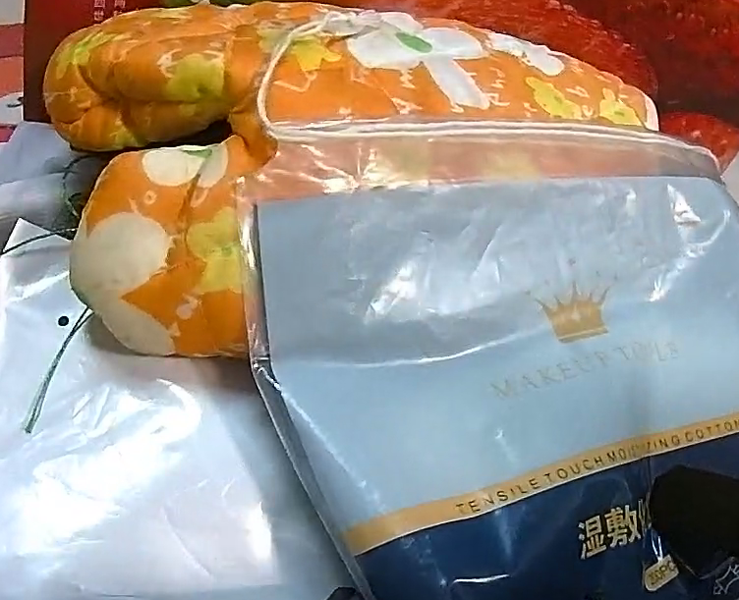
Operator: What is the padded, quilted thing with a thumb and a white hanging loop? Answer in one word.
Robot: Mitt
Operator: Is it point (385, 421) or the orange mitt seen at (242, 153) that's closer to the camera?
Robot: point (385, 421)
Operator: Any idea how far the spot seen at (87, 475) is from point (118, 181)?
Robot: 2.6 inches
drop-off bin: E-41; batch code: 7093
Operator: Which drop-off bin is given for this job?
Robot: Bin E-41
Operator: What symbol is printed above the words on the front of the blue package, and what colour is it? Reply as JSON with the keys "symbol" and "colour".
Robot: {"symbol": "crown", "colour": "gold"}
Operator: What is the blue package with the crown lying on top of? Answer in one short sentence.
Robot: It is lying partly on top of the padded orange item.
